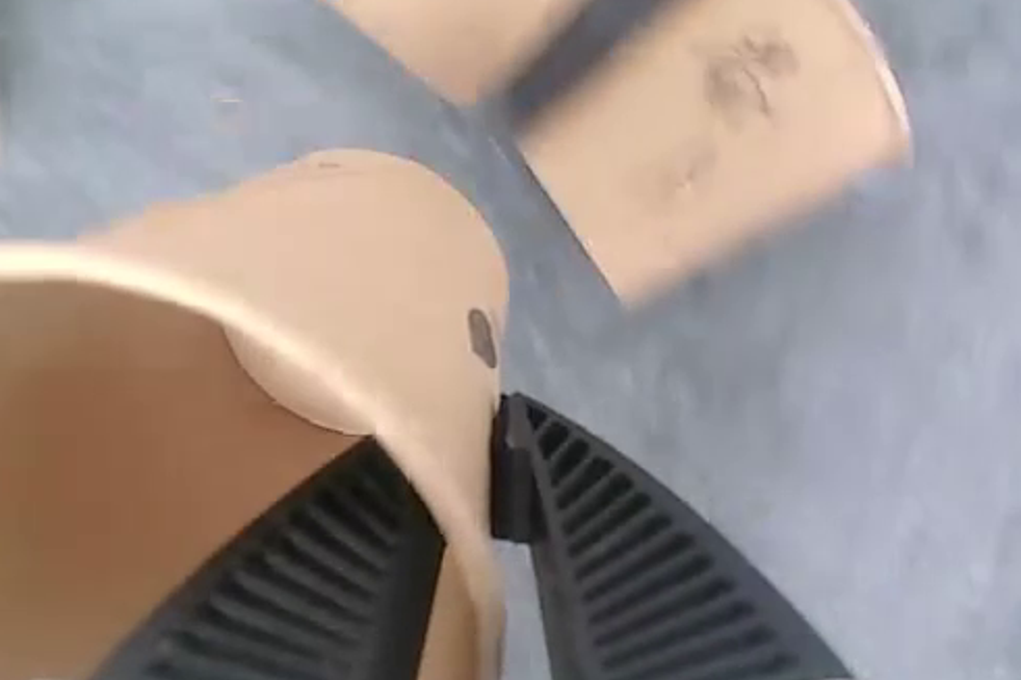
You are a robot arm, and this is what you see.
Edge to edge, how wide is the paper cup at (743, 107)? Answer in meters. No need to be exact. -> That'd be about 0.09 meters.
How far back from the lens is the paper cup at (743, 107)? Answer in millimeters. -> I'd say 239 millimeters.
